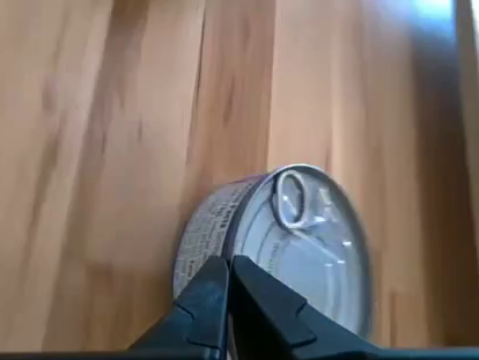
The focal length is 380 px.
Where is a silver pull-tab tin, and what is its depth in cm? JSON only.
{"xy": [300, 249], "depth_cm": 13.9}
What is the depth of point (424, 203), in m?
0.24
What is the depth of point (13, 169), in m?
0.13
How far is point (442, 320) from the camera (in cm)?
22.4
